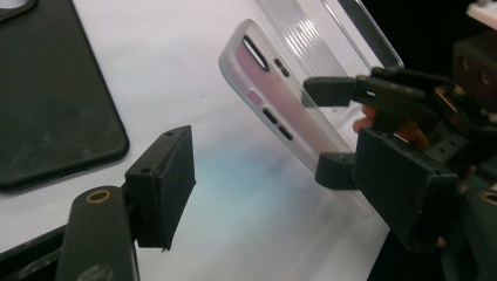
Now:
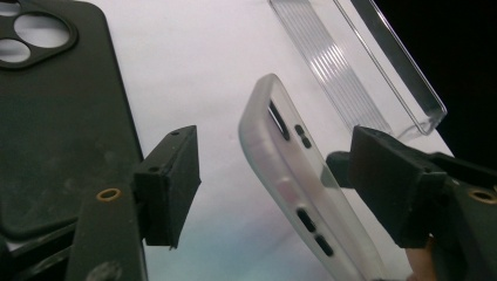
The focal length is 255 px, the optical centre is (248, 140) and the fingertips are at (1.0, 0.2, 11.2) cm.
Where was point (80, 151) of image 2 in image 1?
[54, 108]
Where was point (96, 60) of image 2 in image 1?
[60, 21]
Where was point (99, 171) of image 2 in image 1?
[76, 126]
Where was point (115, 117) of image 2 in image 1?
[86, 76]
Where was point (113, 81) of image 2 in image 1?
[79, 42]
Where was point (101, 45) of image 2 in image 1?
[63, 6]
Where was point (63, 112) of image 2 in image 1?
[33, 72]
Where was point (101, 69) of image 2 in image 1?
[66, 31]
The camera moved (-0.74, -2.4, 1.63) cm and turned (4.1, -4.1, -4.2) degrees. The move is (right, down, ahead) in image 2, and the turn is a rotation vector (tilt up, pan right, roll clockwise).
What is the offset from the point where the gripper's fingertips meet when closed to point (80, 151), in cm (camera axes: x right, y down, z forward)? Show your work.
Match in image 1: (54, 108)
Lens distortion: small
Without the rotation = (54, 108) rotated by (-4.1, 4.1, 4.2) degrees = (85, 115)
Parallax in y = 115 - 151 = -36 px
Pixels from centre = 115 - 140 = -25 px
Depth = (focal length · move down - pixels from centre · move ahead) / parallax = (255 · (-2.4) - (-25) · 1.63) / (-36) = (-612 - (-40.75)) / (-36) = -571.25 / (-36) = 15.9 cm
Right of the camera = (x - centre x) · depth / focal length = (80 - 248) · 15.9 / 255 = -10.5 cm
Down from the camera = (y - centre y) · depth / focal length = (151 - 140) · 15.9 / 255 = 0.7 cm
From the fingertips = (right, down, depth) - fingertips = (-10.5, 0.7, 15.9) - (1.0, 0.2, 11.2) = (-11.5, 0.5, 4.7) cm
Is that point where the fingertips would close? no
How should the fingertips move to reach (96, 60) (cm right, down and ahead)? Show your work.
Match in image 1: (60, 21)
Lens distortion: small
Without the rotation = (60, 21) rotated by (-4.1, 4.1, 4.2) degrees = (100, 36)
Parallax in y = 36 - 60 = -24 px
Pixels from centre = 36 - 140 = -104 px
Depth = (focal length · move down - pixels from centre · move ahead) / parallax = (255 · (-2.4) - (-104) · 1.63) / (-24) = (-612 - (-169.52)) / (-24) = -442.48 / (-24) = 18.4 cm
Right of the camera ≈ -11.1 cm
Down from the camera ≈ -5.9 cm
From the fingertips = (right, down, depth) - fingertips = (-11.1, -5.9, 18.4) - (1.0, 0.2, 11.2) = (-12.1, -6.1, 7.2) cm
Is that point where the fingertips would close? no
